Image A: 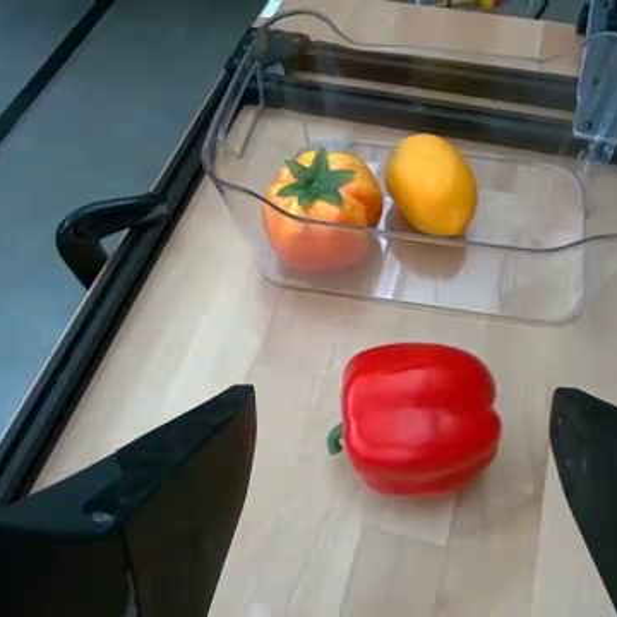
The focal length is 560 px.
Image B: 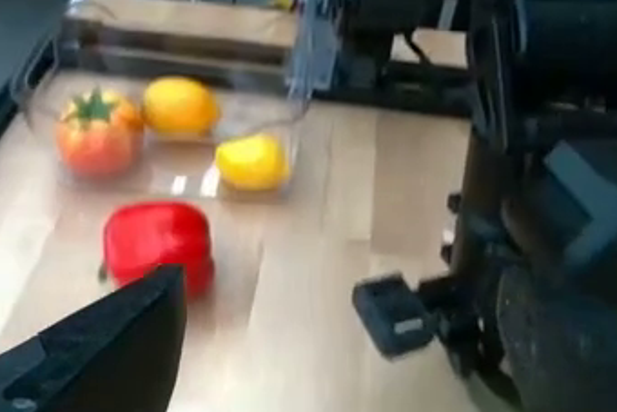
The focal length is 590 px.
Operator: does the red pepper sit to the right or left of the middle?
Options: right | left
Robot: left
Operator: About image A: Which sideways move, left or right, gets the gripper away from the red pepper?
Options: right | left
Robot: left
